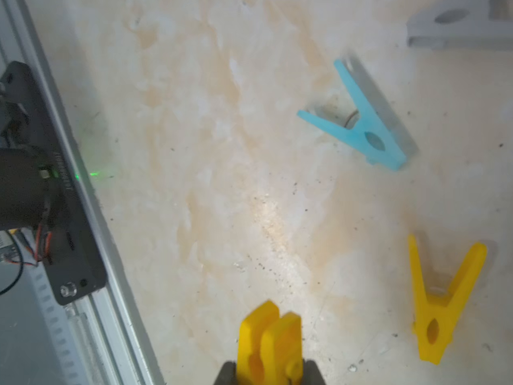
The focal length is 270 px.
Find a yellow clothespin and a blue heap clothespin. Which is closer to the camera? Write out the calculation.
Yellow clothespin: at (268, 369), depth ≈ 7.7 cm
Blue heap clothespin: at (370, 138), depth ≈ 13.3 cm
Depths: 7.7 < 13.3
Closer to the camera: yellow clothespin
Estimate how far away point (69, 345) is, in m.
0.274
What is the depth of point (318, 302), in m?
0.161
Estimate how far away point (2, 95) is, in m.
0.248
